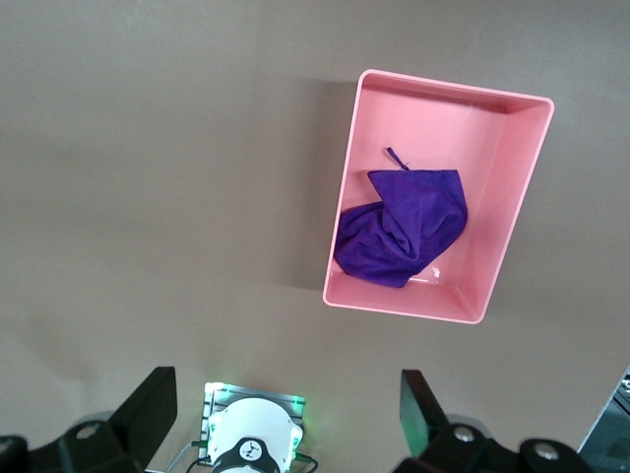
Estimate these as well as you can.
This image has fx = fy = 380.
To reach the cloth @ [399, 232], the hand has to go right.
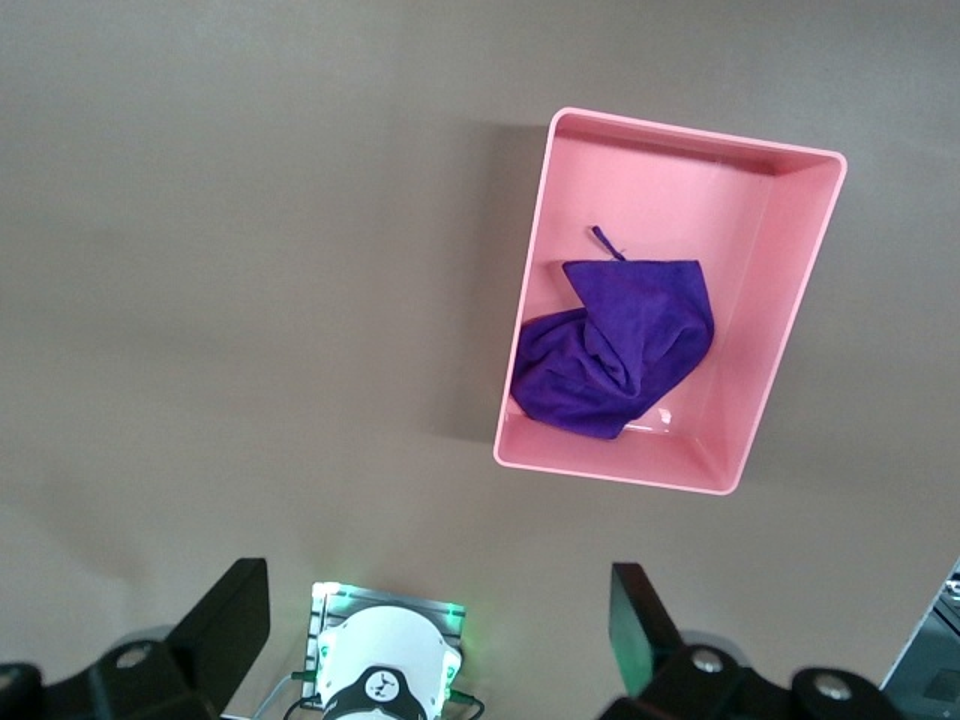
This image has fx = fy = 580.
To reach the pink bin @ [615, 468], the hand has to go right.
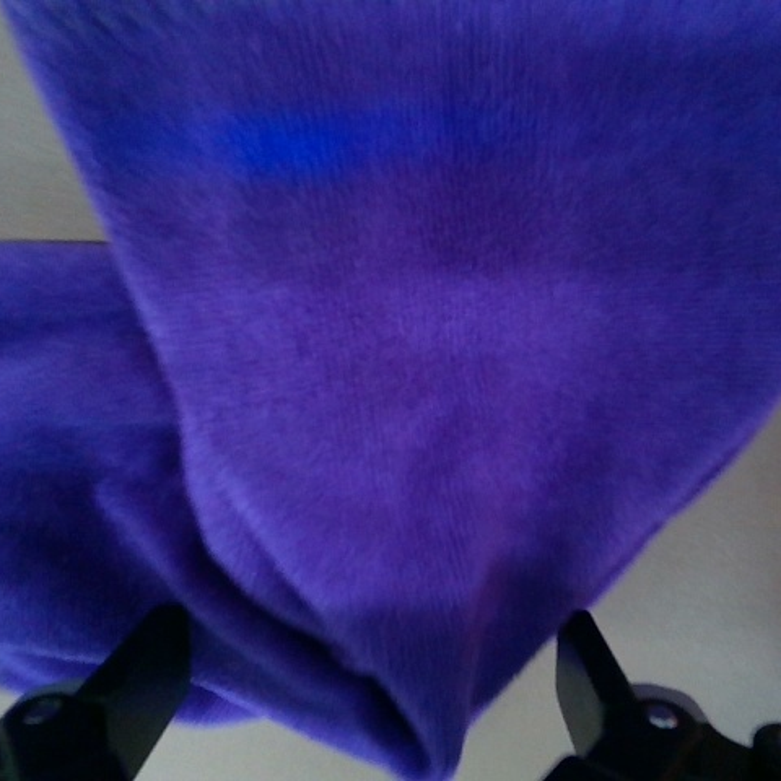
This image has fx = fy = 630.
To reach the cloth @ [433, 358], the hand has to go right.
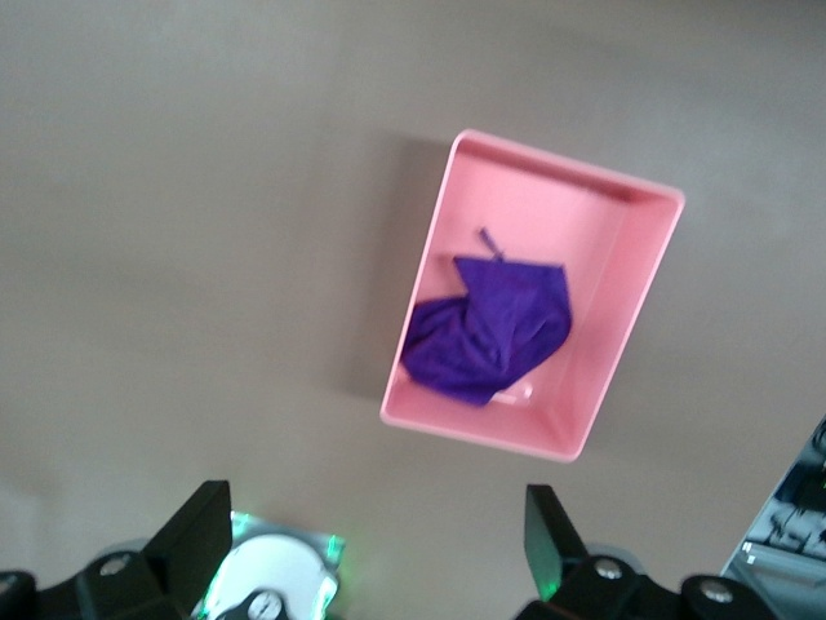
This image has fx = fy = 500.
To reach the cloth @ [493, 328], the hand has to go right.
